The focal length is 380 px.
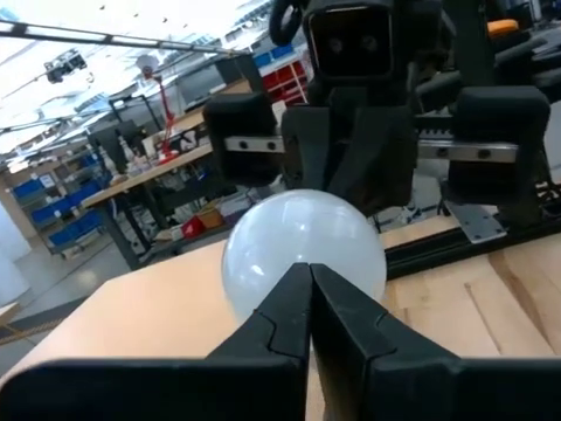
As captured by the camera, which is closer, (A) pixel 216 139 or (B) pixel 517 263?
(A) pixel 216 139

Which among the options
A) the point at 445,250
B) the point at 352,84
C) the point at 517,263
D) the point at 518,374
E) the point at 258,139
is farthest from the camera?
the point at 445,250

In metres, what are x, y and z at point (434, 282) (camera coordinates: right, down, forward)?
(0.224, 0.105, 0.554)

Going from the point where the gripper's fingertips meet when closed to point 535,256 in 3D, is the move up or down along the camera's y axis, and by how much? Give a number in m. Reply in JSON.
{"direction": "down", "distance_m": 0.043}

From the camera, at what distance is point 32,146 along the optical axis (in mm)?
5219

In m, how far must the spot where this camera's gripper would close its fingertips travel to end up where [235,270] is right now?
0.031

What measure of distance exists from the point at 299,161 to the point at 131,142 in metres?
2.779

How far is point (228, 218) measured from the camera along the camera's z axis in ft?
8.487

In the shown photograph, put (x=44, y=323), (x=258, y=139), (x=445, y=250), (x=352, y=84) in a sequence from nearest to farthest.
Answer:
(x=352, y=84), (x=258, y=139), (x=445, y=250), (x=44, y=323)

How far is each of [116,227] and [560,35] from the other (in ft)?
8.475

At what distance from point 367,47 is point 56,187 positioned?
20.105ft

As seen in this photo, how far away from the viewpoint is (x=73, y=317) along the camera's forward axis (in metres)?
1.079

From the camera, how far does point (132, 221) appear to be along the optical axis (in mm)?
3011

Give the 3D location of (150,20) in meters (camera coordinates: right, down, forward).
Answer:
(-1.630, -2.372, 4.694)

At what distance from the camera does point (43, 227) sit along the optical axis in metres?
5.293

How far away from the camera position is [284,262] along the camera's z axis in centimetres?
12.1

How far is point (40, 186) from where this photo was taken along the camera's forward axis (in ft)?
17.545

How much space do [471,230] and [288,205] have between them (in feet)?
1.812

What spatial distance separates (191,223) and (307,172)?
2.595 m

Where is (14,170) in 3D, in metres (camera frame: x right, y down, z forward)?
(-3.703, -0.562, 5.175)

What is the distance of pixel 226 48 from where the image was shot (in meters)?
5.162

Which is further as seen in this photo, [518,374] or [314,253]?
[314,253]

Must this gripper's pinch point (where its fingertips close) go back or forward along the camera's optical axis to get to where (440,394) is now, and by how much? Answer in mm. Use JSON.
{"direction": "back", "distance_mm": 69}

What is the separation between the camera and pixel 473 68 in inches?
19.55

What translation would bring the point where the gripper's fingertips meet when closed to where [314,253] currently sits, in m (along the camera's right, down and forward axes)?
(0.002, -0.006, 0.012)

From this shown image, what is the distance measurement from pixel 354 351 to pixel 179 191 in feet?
9.942
